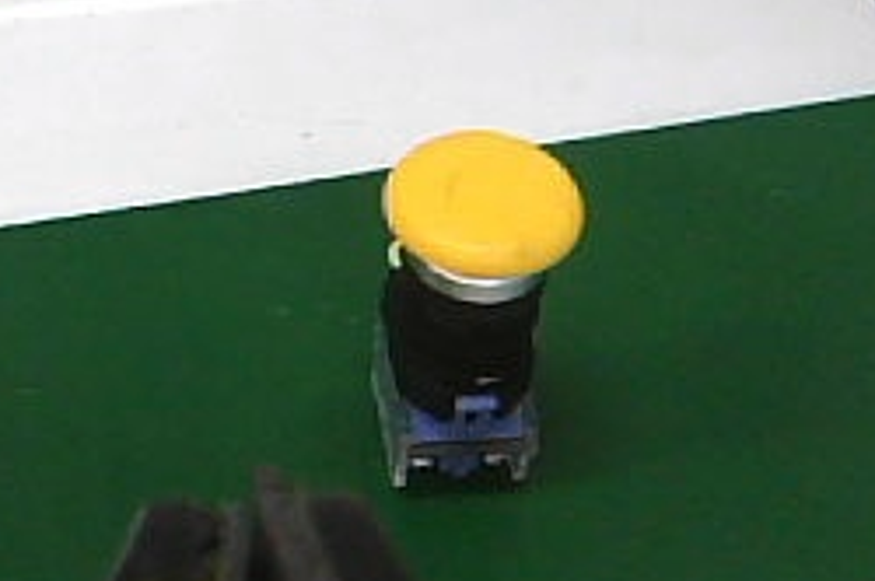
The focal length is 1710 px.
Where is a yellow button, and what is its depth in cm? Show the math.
Position in the image: (484, 201)
Edges: (386, 204), (582, 204)
Span in pixels = 582 - 386 = 196 px
Actual span ≈ 3.6 cm
Depth = focal length · actual span / span in pixels = 1710 · 3.6 / 196 = 31.4 cm
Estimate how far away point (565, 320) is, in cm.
40.2
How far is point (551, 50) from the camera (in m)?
0.58
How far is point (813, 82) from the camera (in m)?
0.57
